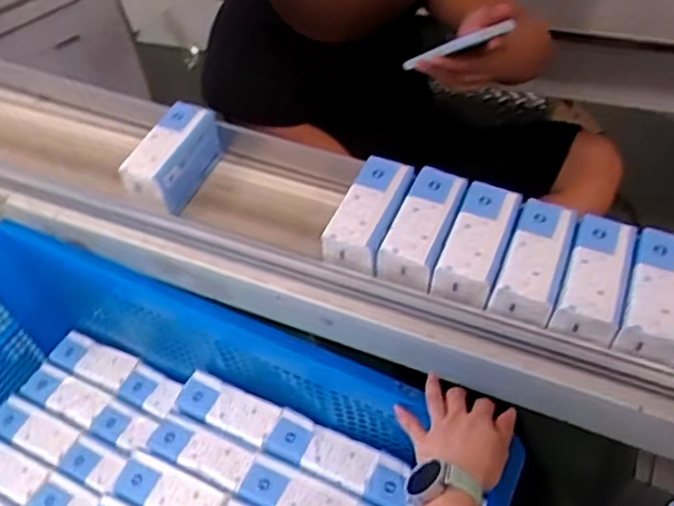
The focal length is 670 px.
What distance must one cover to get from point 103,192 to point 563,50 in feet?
2.84

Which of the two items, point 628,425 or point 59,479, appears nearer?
point 628,425

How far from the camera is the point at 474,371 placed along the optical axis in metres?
0.80

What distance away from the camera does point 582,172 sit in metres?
1.16

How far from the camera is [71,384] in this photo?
1051 mm

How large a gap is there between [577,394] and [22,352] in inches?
32.37

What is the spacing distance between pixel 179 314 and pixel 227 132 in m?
0.27

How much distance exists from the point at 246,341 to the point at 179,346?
17.3 centimetres

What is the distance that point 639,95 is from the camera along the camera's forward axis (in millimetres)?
1357

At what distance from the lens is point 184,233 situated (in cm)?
85.2

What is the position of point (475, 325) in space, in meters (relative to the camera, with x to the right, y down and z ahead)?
(0.155, 0.082, 0.751)

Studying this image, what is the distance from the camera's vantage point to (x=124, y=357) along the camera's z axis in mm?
1065

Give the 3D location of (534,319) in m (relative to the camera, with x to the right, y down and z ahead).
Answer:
(0.213, 0.072, 0.722)

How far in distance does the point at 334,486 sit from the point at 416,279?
10.92 inches

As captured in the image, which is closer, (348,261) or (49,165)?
(348,261)

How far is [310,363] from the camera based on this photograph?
0.78 metres

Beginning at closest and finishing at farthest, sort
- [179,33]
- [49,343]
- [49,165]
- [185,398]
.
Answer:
[185,398]
[49,165]
[49,343]
[179,33]

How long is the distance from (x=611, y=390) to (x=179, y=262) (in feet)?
1.82

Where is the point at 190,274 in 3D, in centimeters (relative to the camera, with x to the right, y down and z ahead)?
(-19.8, 2.9, 90.8)

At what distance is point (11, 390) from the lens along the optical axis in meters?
1.05

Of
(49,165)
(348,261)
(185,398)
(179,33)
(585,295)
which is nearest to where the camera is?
(585,295)

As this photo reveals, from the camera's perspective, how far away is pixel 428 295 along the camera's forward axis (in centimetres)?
75.7
